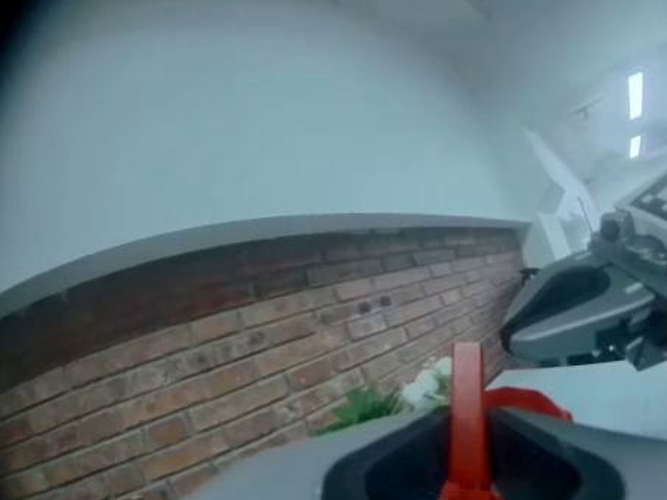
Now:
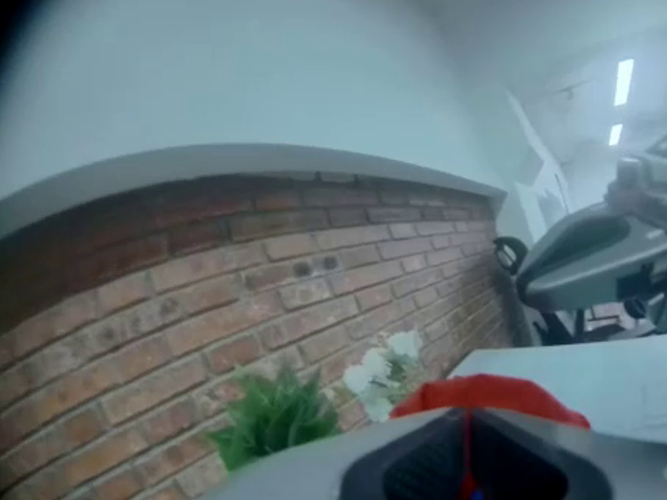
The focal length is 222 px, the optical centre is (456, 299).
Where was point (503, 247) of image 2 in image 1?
[529, 276]
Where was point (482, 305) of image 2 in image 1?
hidden
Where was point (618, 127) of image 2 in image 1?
[637, 139]
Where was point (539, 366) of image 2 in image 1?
[560, 384]
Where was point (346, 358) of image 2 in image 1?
[398, 378]
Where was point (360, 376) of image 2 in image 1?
[415, 391]
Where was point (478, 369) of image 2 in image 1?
[505, 383]
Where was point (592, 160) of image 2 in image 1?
[614, 175]
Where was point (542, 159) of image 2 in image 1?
[562, 186]
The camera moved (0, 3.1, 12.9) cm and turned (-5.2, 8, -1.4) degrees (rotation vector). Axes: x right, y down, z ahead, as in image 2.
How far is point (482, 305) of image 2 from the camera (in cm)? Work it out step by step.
Same point in image 1: hidden, so can't triangulate
Estimated depth ≈ 107.2 cm
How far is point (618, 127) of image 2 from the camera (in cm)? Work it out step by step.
Same point in image 1: (637, 139)
Lens distortion: too large to triangulate
Estimated depth ≈ 290.6 cm
